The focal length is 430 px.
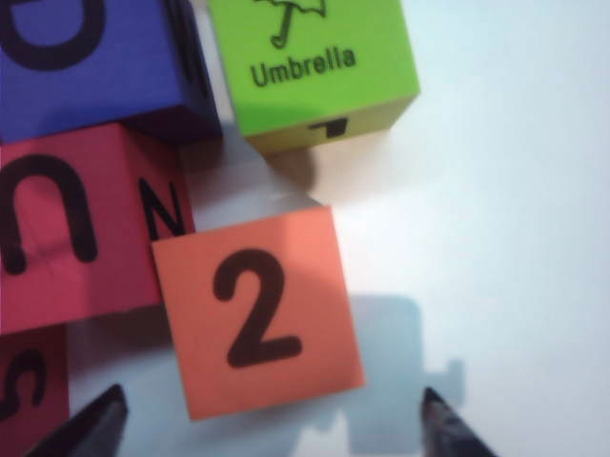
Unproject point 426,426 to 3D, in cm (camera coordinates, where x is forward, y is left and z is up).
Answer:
(9.5, -2.5, -4.3)

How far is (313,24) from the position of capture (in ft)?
0.377

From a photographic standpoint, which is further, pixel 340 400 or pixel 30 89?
pixel 340 400

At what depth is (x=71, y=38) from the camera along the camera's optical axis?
11.5 centimetres

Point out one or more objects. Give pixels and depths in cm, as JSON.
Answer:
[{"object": "lime-green cube", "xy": [315, 71], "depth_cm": 11.6}, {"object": "orange cube", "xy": [258, 312], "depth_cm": 11.7}, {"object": "purple cube", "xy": [91, 62], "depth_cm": 11.5}]

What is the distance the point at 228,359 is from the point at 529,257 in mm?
119

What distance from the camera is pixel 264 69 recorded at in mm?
116

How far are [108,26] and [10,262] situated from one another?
0.069 metres

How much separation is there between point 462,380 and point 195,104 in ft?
0.456

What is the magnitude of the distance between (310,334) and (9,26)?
116 millimetres

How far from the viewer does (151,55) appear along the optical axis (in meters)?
0.115

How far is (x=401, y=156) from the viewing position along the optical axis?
165mm

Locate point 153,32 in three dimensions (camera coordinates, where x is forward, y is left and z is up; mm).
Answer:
(115, 42, 52)

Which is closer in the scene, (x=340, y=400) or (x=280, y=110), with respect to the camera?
(x=280, y=110)

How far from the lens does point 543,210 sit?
0.165 m

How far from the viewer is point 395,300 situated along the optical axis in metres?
0.167

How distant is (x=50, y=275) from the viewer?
0.118 m
